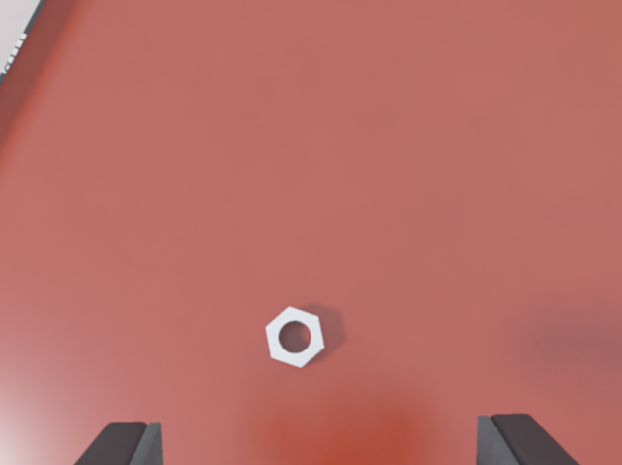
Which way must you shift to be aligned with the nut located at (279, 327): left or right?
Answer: Left, no doubt.
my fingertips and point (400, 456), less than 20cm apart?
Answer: Yes
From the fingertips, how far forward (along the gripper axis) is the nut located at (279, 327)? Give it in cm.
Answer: 11.5cm.
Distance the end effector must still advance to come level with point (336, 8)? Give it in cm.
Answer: 17.2cm from the fingertips.
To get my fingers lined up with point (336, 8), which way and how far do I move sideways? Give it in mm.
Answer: Roughly 12mm to the right for point (336, 8).
